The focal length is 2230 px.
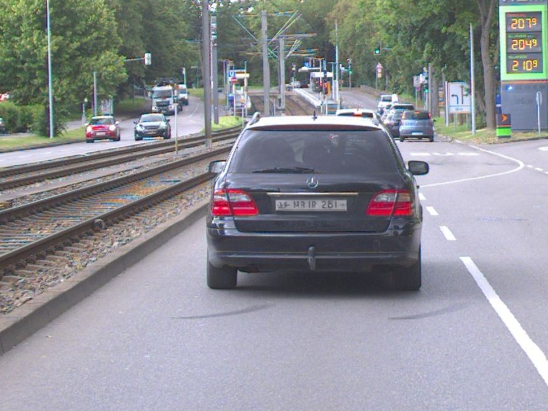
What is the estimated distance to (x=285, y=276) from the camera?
1740cm

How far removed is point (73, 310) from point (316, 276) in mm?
2123

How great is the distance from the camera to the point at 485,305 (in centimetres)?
1773

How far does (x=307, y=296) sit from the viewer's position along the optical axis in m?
18.6

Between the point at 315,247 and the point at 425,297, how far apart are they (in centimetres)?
141

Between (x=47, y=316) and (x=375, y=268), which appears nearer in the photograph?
(x=47, y=316)

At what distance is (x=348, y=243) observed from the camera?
1724 cm

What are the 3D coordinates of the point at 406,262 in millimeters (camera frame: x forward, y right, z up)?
(17220, 1025, -434)

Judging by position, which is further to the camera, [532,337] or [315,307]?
[315,307]

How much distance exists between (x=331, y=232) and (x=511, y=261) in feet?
18.6

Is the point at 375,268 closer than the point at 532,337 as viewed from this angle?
No

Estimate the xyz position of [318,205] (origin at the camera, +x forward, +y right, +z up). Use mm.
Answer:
(17202, 345, -1)

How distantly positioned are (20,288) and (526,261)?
20.5ft

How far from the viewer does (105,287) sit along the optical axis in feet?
58.8

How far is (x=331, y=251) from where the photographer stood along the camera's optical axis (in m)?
17.3

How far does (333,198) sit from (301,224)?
33cm

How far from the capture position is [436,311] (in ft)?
56.2

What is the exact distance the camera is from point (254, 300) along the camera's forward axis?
1798cm

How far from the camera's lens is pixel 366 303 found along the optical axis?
17.9 meters

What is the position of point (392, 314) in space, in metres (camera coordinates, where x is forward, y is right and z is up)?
(16.83, 0.89, -0.81)

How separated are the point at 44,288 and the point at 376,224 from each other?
278 cm
